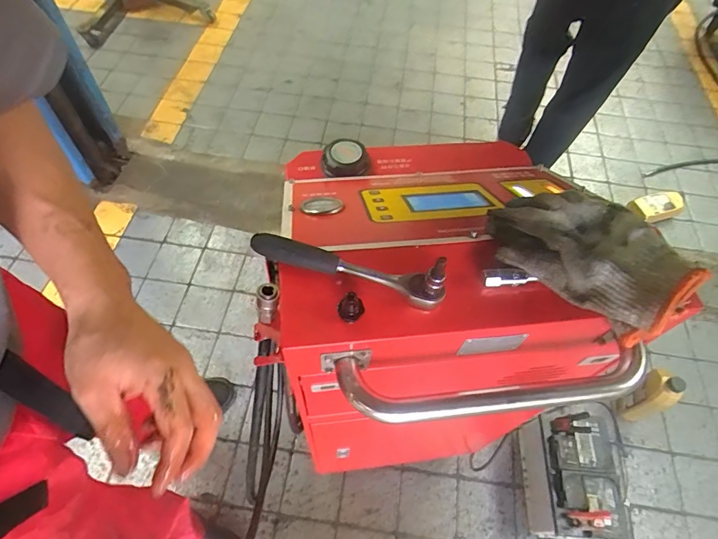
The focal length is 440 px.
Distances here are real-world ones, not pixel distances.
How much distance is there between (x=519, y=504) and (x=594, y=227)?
39.59 inches

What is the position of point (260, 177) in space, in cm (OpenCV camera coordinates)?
(-40.3, -37.8, 177.9)

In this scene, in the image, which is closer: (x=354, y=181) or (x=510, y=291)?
(x=510, y=291)

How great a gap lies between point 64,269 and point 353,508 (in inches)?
40.53

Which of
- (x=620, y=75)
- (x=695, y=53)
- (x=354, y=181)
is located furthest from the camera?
(x=695, y=53)

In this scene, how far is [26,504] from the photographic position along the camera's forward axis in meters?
0.477

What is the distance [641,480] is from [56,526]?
4.395 ft

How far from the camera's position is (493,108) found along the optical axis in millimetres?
1931

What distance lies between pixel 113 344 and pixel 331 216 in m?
0.286

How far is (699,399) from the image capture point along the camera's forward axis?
51.39 inches

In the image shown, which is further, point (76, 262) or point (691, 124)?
point (691, 124)

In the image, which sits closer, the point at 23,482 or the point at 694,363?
the point at 23,482

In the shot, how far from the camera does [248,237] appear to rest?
159.1cm

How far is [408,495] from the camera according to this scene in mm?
1147

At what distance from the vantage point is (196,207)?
1647 millimetres

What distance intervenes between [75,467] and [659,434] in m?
1.424

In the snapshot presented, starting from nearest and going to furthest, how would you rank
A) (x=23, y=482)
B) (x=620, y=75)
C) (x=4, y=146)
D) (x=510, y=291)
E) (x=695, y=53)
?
(x=4, y=146) < (x=510, y=291) < (x=23, y=482) < (x=620, y=75) < (x=695, y=53)

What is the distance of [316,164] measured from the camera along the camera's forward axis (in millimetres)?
704

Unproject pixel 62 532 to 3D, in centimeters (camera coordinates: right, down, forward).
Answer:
(-38.0, 33.8, 56.0)

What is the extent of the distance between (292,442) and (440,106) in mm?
1579

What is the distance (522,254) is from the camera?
1.408 ft

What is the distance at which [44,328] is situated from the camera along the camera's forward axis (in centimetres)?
58.0

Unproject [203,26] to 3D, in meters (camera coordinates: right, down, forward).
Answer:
(-0.807, -1.265, 2.267)
